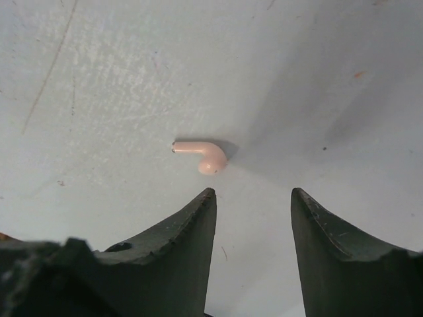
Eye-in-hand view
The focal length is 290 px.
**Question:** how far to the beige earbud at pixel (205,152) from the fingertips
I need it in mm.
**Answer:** Roughly 37 millimeters.

